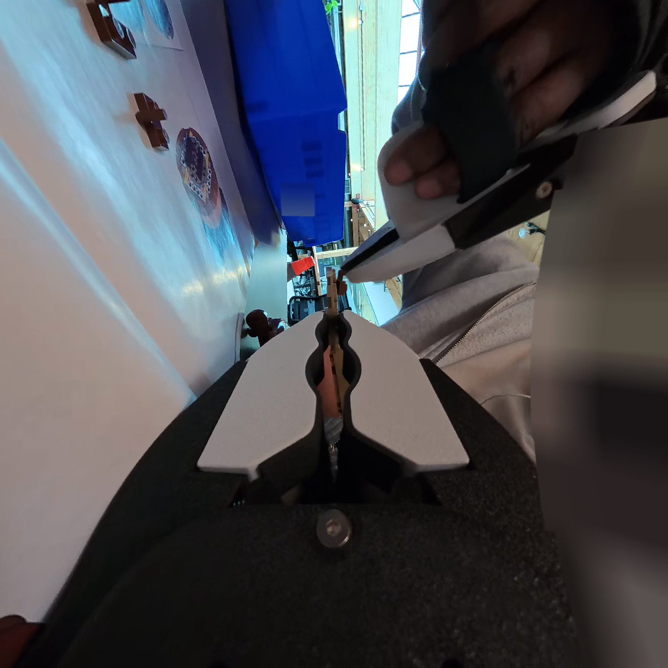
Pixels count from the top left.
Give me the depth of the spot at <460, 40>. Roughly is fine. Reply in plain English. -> Around 10 centimetres.
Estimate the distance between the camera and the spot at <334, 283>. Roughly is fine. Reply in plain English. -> The camera is 14 centimetres from the spot at <334, 283>.
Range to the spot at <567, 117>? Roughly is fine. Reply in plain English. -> About 11 centimetres.
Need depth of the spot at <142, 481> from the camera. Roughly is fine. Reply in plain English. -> Close to 6 centimetres.
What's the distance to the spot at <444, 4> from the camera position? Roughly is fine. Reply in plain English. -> Looks like 10 centimetres.
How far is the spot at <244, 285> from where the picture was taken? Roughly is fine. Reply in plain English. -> The spot at <244, 285> sits about 20 centimetres away.
